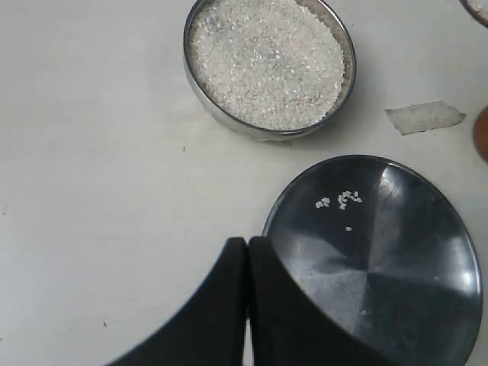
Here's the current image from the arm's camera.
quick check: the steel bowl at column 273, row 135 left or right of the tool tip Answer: right
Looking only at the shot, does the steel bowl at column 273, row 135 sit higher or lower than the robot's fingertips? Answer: higher
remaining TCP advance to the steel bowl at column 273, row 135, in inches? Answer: 6.4
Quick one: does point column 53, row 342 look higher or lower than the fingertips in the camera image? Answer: lower
